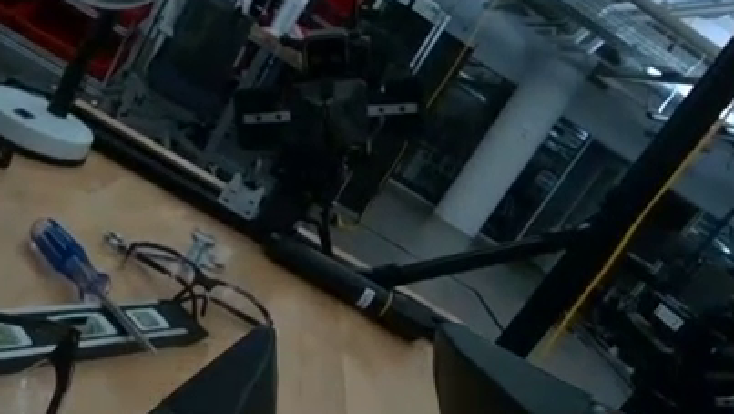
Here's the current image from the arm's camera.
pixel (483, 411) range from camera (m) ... 0.083
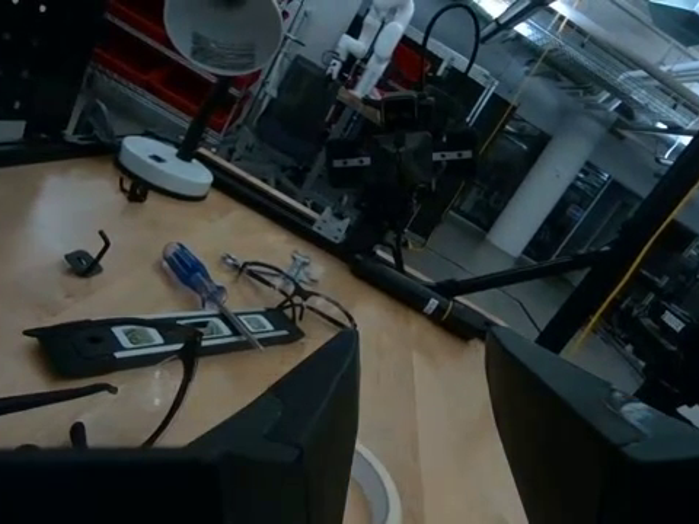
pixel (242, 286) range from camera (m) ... 0.524
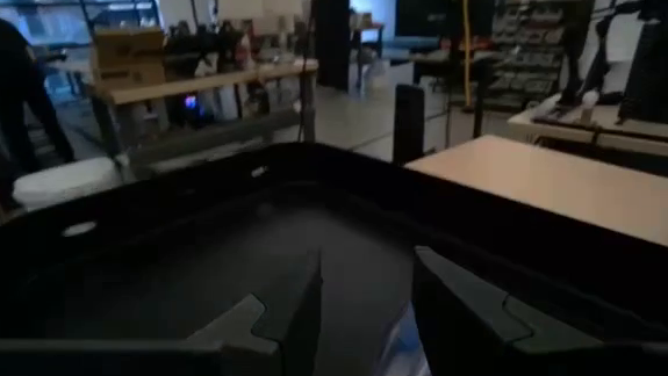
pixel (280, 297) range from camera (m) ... 0.073
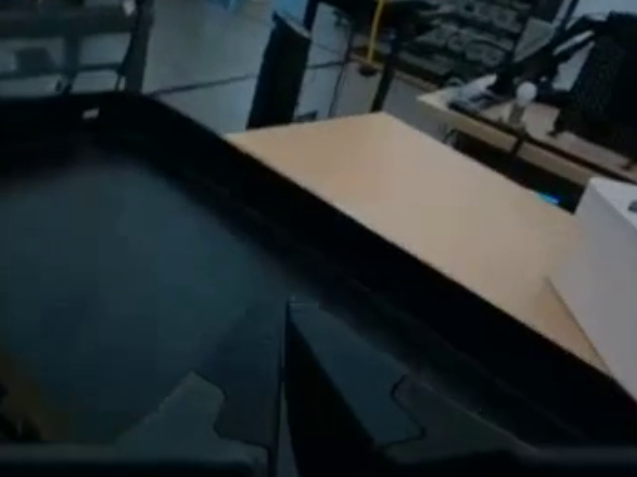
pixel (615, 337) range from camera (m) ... 1.062
